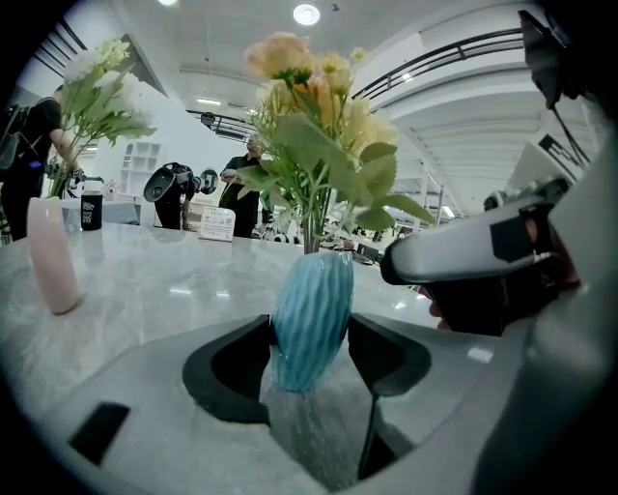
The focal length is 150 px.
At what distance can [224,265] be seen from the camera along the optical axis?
0.992 ft

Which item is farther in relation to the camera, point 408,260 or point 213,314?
point 213,314

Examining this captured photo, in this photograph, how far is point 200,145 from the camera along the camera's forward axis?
96.16 inches

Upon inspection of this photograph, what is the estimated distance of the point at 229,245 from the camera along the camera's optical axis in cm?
45.6

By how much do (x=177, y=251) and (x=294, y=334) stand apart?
0.39m

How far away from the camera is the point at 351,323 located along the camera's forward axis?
3.33 inches

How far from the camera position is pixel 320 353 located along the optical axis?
0.07 metres

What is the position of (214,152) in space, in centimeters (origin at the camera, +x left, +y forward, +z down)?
(218.0, 272.1, -211.9)

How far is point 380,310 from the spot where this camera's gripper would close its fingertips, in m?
0.21

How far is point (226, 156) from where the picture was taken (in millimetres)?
2946

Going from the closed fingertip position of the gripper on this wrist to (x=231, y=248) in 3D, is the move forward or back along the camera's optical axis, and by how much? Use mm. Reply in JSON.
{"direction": "forward", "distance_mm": 312}

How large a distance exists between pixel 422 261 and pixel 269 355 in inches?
4.32

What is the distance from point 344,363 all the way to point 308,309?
11.8 cm

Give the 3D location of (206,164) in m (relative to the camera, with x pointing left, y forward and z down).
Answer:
(2.299, 2.644, -1.764)

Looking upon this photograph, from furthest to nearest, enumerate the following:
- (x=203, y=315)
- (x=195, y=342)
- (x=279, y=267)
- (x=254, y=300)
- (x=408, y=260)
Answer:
(x=279, y=267) > (x=254, y=300) > (x=203, y=315) > (x=195, y=342) > (x=408, y=260)

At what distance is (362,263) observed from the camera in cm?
217.8

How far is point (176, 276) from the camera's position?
202 millimetres

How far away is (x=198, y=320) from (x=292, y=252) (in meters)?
0.42

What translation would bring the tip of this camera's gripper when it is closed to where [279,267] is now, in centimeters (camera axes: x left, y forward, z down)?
(8.5, 26.6, 0.9)

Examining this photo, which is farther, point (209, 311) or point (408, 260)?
point (209, 311)

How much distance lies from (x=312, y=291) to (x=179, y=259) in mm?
341

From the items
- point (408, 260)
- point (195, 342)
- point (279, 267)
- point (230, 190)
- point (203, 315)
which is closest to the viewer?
point (408, 260)

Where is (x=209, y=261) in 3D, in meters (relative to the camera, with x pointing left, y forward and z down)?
(0.231, 0.299, 0.042)

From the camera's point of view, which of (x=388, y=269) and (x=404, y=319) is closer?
(x=388, y=269)

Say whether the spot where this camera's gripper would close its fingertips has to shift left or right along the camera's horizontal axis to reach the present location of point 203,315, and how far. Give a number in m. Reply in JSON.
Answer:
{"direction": "left", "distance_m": 0.142}

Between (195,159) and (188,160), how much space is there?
155 mm

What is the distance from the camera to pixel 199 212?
2530mm
